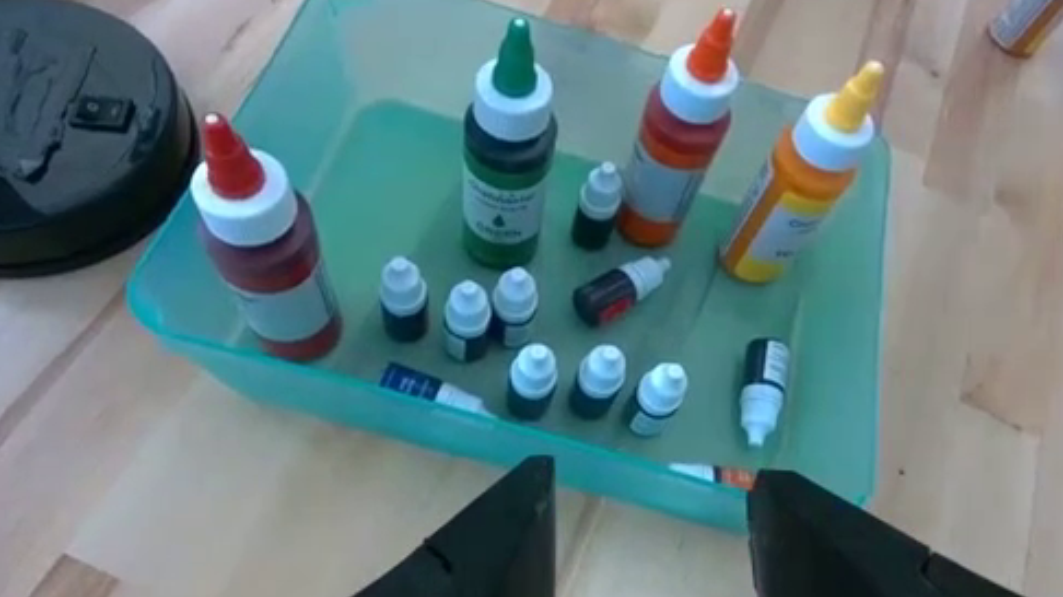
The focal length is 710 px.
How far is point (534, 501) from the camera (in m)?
0.087
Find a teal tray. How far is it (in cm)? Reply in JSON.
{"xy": [359, 97], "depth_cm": 34.4}
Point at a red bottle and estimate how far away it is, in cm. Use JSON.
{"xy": [257, 217], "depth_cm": 20.8}
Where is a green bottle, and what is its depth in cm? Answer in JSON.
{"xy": [510, 123], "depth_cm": 24.5}
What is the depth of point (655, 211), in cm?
31.6
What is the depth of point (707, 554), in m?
0.287
